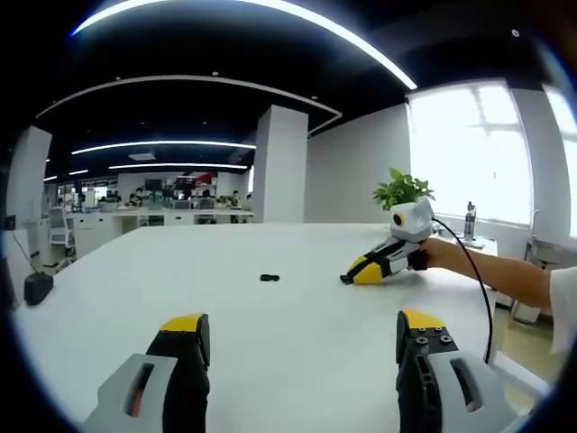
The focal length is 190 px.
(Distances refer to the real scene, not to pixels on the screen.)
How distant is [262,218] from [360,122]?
2.325 m

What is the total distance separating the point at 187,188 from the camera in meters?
4.635

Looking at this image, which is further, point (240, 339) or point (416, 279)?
point (416, 279)

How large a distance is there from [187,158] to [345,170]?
4.492m

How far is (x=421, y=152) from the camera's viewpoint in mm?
2035

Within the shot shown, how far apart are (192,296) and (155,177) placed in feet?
20.516

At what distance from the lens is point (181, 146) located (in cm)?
415.5

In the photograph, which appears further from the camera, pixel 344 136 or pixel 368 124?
pixel 344 136

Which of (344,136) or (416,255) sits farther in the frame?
(344,136)

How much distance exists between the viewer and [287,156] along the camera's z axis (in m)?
3.006

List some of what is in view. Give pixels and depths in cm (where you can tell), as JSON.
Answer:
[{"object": "bottle", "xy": [470, 219]}, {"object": "potted plant", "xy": [403, 189], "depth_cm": 89.9}, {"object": "white table", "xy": [270, 343], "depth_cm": 15.7}]

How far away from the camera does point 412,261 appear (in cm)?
28.8

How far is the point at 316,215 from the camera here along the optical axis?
3.852m

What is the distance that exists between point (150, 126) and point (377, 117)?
4.802 m

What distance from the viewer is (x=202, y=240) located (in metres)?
0.560

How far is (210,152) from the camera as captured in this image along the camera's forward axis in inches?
187.50

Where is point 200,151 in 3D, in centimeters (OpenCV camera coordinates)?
(-273.2, -213.9, 462.5)

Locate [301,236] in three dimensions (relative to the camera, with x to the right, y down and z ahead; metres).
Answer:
(0.018, 0.039, 0.731)
